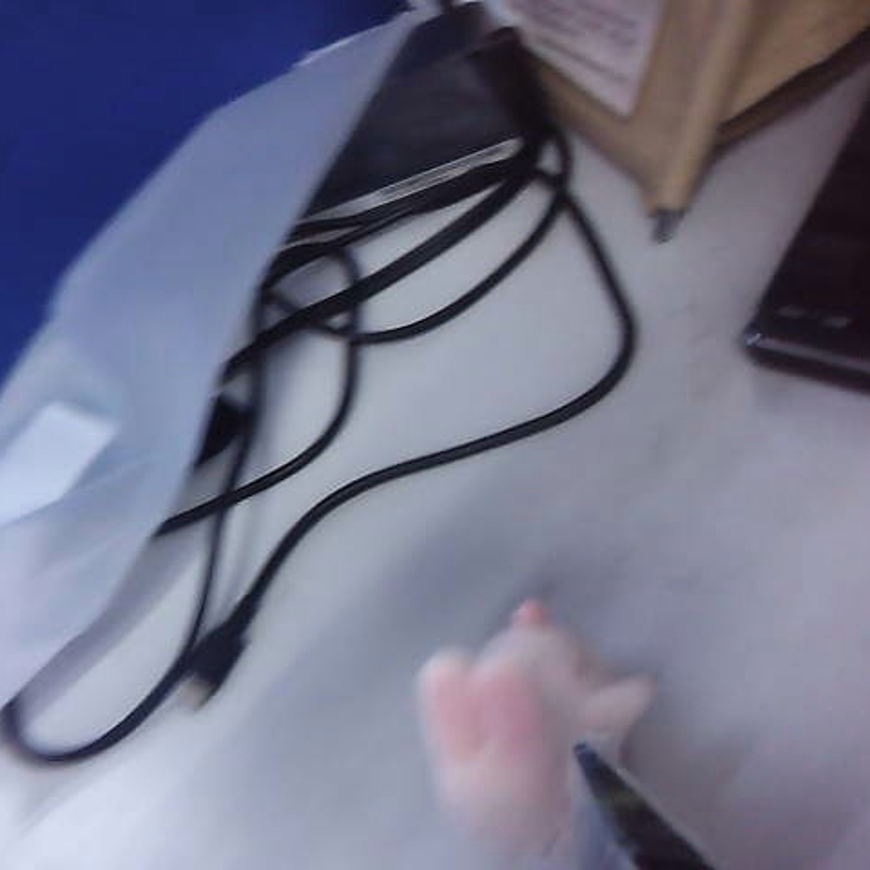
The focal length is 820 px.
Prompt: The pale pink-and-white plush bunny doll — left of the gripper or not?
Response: No

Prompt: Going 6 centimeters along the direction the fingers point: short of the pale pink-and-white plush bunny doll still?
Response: No

